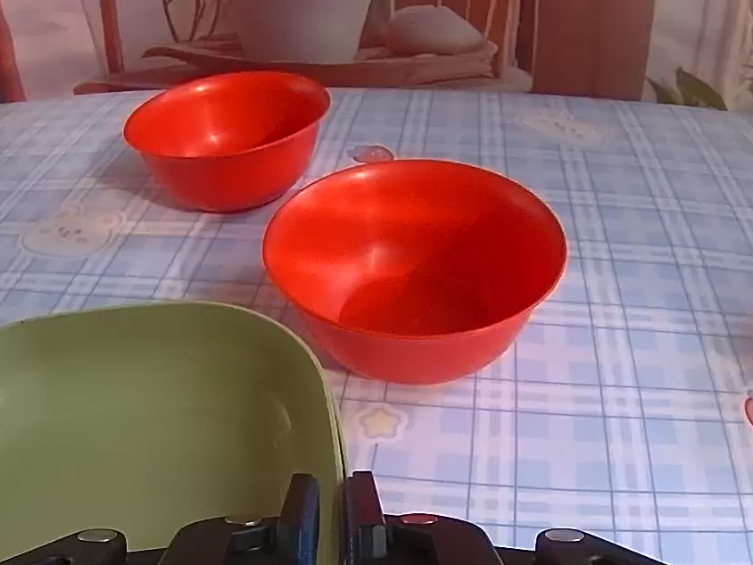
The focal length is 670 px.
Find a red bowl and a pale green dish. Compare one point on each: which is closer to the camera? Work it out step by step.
Red bowl: pixel (214, 136), depth: about 41.4 cm
Pale green dish: pixel (149, 418), depth: about 20.4 cm
Compare the depths: 20.4 < 41.4
Closer to the camera: pale green dish
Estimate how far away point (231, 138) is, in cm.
41.7
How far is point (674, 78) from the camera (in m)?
0.564
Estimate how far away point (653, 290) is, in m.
0.302
